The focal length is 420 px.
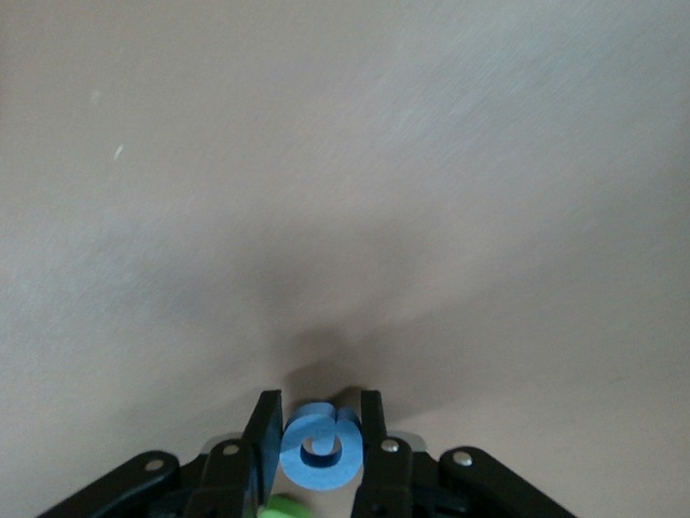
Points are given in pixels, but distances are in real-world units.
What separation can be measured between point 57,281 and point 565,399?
0.684ft

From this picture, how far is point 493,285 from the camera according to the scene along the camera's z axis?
16.1cm

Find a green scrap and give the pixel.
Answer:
(284, 507)

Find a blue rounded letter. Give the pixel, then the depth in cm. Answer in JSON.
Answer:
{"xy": [320, 449], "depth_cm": 15.1}

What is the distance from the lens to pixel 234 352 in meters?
0.167

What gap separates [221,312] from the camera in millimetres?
164

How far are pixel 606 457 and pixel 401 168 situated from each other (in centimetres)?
14.7

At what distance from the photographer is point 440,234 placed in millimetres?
158

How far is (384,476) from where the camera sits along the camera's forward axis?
100mm

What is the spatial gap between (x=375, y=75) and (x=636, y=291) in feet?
0.427

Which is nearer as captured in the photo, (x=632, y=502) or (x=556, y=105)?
(x=556, y=105)

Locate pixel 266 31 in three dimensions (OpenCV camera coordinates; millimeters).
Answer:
(-29, -82, 148)

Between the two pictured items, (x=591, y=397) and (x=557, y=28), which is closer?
(x=557, y=28)

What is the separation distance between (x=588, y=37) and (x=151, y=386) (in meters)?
0.213

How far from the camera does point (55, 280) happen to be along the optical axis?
0.162 meters

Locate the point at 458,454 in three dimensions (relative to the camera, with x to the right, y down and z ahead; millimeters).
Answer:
(29, 51, 109)

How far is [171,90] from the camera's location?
0.496ft

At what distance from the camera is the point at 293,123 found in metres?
0.152
